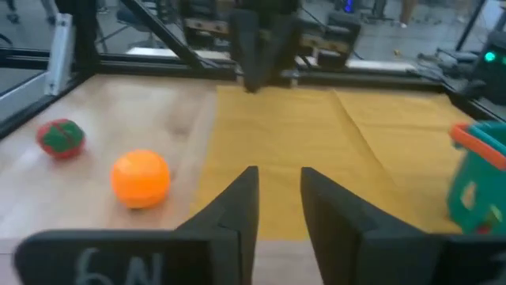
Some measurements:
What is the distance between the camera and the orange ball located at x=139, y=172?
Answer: Close to 9.1in.
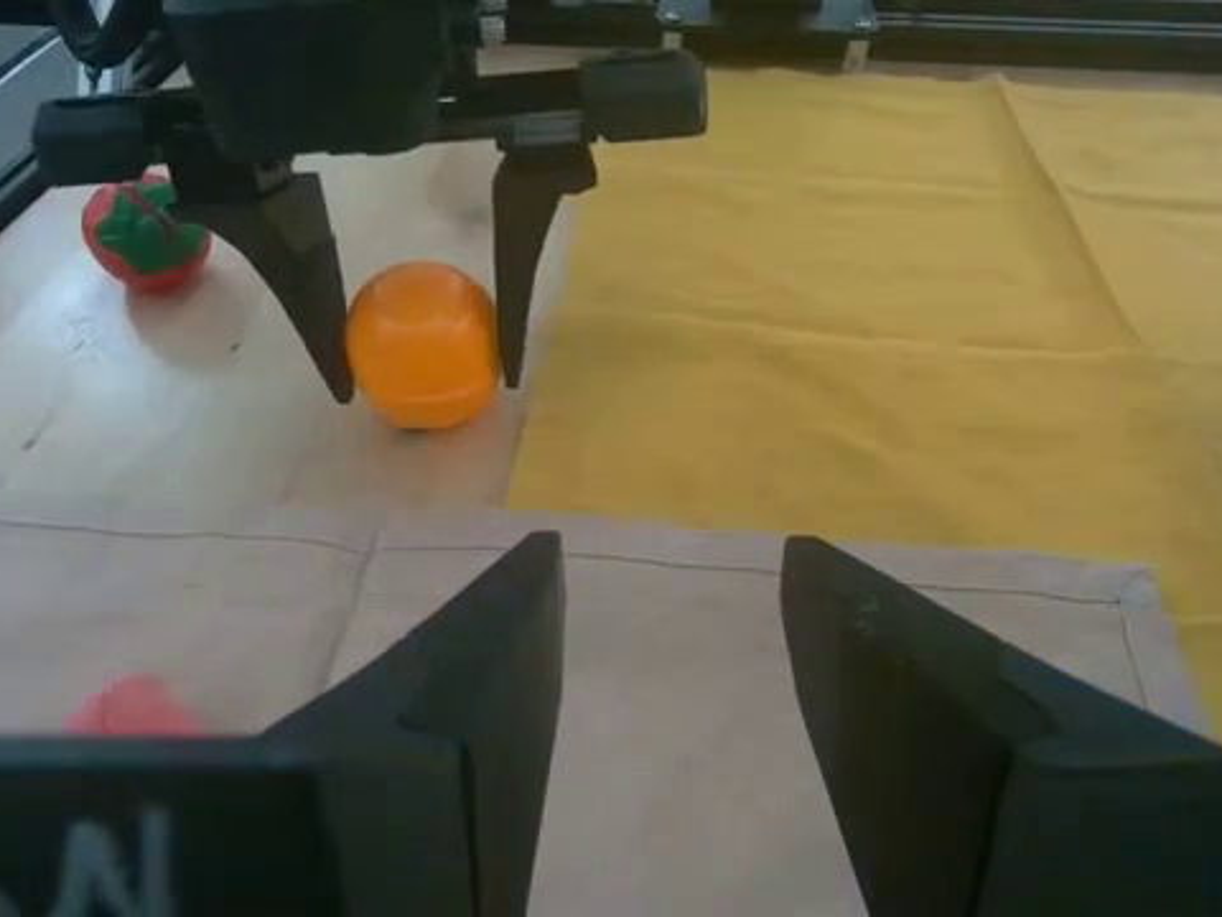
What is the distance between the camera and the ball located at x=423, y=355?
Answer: Close to 10.0in.
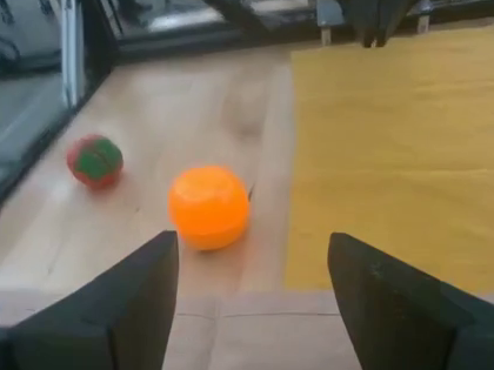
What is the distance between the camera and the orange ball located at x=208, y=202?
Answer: Close to 9.3in.
